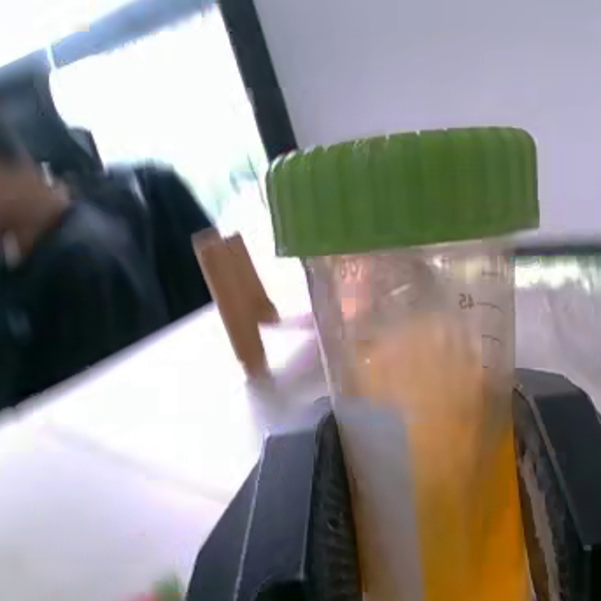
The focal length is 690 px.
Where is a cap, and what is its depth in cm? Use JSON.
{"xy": [430, 186], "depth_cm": 7.4}
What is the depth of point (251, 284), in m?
0.702
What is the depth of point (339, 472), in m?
0.089
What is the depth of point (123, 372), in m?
0.730
